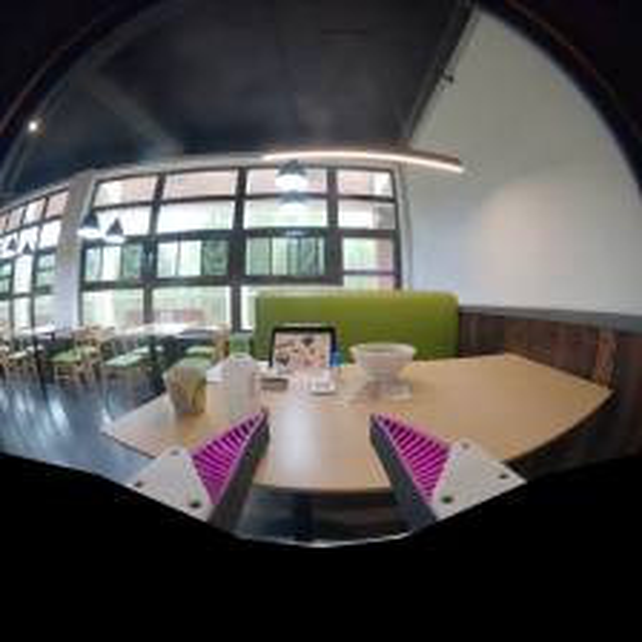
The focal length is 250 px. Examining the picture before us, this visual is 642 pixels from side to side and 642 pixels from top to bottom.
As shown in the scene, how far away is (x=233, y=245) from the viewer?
9.891 feet

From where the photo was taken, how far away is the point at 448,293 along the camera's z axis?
145.2 cm

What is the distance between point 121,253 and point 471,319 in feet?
13.738

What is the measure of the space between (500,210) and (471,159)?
54.3cm

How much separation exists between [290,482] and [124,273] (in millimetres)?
3831

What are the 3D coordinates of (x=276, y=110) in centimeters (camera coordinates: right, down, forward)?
(-53.5, -250.0, 214.5)

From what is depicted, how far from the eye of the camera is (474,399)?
0.497m

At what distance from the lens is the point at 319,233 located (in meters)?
3.098

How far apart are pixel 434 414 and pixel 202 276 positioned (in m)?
3.193

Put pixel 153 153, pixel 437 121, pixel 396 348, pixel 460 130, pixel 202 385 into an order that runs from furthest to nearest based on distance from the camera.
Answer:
1. pixel 153 153
2. pixel 437 121
3. pixel 460 130
4. pixel 396 348
5. pixel 202 385

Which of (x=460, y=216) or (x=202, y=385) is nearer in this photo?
(x=202, y=385)

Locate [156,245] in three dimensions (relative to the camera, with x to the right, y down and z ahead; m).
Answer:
(-2.306, -1.048, 2.826)

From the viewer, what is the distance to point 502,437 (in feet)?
1.005

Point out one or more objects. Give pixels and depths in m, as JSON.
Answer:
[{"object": "big light wooden table", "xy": [345, 425], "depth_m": 0.448}]

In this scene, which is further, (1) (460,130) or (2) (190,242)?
(2) (190,242)

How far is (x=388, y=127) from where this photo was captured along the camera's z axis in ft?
7.746

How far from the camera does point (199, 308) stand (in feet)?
9.879

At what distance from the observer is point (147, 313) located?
288.1cm
